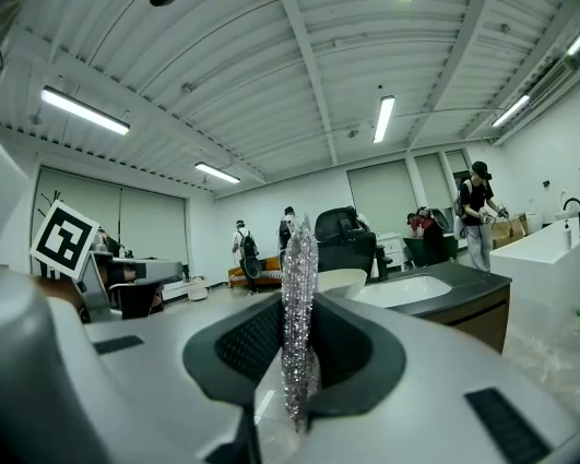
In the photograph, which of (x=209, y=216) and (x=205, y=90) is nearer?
(x=205, y=90)

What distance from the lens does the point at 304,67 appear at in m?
1.33

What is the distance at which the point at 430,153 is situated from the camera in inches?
123.12

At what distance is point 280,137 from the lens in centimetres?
271.0

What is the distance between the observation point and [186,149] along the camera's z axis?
2540 mm

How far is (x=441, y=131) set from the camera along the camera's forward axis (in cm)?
252.7

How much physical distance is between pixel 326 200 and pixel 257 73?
310.8 centimetres

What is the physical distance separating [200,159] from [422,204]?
5.17 m

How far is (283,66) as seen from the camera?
129.1cm

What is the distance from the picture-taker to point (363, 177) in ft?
12.43

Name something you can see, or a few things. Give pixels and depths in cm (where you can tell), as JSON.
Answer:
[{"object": "scrubber", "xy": [298, 265], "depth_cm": 10.1}, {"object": "counter", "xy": [468, 288]}]

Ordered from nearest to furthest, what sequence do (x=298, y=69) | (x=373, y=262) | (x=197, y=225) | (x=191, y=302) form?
(x=373, y=262), (x=298, y=69), (x=191, y=302), (x=197, y=225)

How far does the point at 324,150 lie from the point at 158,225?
4307 mm

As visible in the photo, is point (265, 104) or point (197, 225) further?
point (197, 225)

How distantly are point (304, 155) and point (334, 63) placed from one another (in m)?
2.26

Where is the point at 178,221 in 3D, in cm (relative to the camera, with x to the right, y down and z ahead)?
(-297.4, -23.5, 397.3)

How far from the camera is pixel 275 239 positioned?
4416 mm

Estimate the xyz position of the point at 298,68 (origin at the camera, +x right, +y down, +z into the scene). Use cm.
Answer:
(7.2, -184.0, 133.9)
